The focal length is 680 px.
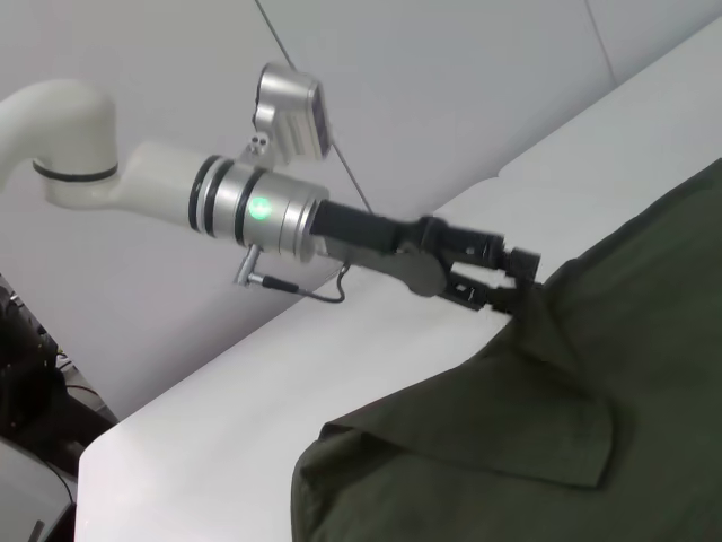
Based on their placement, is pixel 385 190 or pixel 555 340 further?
pixel 385 190

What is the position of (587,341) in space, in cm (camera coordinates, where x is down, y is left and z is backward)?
(4.7, -15.2, -47.7)

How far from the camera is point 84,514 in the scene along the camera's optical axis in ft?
2.08

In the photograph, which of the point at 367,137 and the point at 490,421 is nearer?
the point at 490,421

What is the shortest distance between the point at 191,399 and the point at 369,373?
24.1 cm

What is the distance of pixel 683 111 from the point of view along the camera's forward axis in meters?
0.75

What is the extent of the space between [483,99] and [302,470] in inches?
22.81

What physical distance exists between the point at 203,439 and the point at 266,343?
0.15 metres

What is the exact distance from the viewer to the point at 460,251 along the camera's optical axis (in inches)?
19.32

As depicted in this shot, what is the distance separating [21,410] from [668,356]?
1.54 m

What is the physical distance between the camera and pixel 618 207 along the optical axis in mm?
633

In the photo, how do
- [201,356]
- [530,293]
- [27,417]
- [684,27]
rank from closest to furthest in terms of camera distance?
[530,293] → [201,356] → [684,27] → [27,417]

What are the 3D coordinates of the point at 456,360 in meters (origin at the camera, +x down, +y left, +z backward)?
(0.070, -0.071, -0.546)

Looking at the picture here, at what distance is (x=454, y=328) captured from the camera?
0.59m

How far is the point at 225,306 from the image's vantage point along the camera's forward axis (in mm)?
831

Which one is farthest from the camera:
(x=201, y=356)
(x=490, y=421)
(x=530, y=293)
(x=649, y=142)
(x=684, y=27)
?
(x=684, y=27)

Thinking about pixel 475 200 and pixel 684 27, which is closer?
pixel 475 200

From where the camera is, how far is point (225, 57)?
0.76 meters

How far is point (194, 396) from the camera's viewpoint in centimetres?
74.0

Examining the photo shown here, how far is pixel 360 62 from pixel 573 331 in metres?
0.46

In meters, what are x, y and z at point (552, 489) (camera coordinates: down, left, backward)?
(0.120, -0.102, -0.382)

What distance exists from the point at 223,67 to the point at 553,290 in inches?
17.55

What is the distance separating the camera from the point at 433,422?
0.47m
